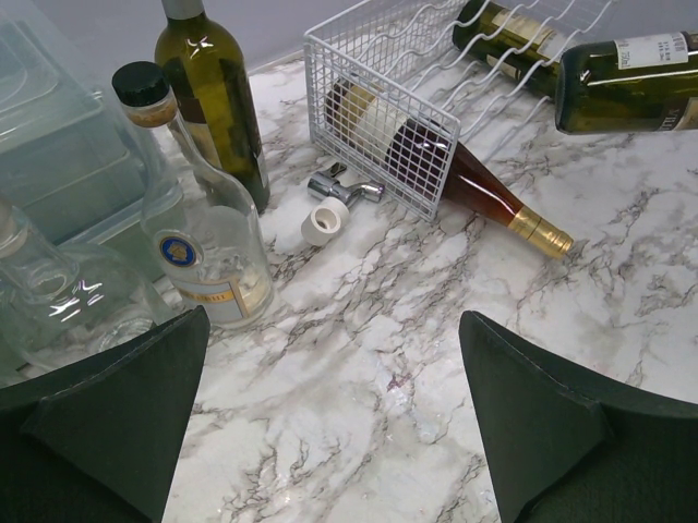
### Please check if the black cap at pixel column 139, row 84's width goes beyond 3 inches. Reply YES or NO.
NO

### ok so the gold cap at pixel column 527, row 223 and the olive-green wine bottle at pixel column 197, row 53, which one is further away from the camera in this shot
The gold cap

